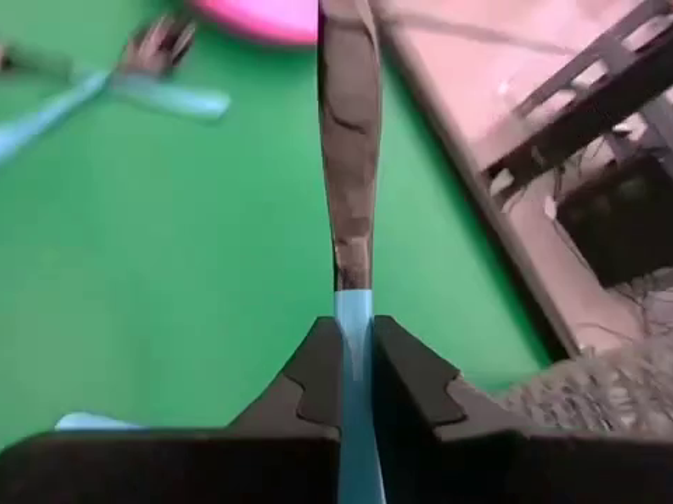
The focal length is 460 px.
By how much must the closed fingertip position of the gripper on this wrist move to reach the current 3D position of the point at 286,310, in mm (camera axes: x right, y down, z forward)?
(-35, 16, 165)

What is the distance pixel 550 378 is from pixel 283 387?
266 millimetres

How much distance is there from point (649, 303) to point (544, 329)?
7.625 feet

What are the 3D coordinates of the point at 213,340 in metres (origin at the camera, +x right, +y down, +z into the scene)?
(-0.067, 0.048, 0.242)

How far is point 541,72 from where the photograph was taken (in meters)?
2.96

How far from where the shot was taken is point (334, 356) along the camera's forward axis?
0.265 ft

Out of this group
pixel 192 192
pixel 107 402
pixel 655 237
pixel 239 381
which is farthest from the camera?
pixel 655 237

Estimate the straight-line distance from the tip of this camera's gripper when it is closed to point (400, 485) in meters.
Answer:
0.04

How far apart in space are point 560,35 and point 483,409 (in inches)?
158.52

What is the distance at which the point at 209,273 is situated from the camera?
0.848ft

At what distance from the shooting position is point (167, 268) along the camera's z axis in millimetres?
247

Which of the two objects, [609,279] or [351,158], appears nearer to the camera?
[351,158]

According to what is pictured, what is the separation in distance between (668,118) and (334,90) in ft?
8.03

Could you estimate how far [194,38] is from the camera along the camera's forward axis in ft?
1.10

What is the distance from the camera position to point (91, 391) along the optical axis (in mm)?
200

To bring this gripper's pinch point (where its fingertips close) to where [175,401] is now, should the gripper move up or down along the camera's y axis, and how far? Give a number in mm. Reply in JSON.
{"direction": "down", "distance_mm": 54}

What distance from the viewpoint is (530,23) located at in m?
3.27

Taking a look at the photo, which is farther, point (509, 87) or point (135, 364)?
point (509, 87)

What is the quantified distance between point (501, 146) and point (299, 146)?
84.45 inches

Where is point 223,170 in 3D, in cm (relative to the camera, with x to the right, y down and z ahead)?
(-7.6, -5.5, 29.9)

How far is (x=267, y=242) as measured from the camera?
0.950 ft

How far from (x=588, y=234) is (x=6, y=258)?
2.37m

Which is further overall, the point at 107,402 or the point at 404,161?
the point at 404,161

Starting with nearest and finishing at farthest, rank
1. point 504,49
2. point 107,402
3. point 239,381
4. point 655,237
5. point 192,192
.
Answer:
1. point 107,402
2. point 239,381
3. point 192,192
4. point 655,237
5. point 504,49

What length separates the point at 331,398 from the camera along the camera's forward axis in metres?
0.07

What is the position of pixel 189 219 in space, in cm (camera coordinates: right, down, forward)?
(-8.9, -2.0, 26.8)

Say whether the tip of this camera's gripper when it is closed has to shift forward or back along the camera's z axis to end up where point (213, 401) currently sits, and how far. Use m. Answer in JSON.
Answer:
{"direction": "forward", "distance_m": 0.118}
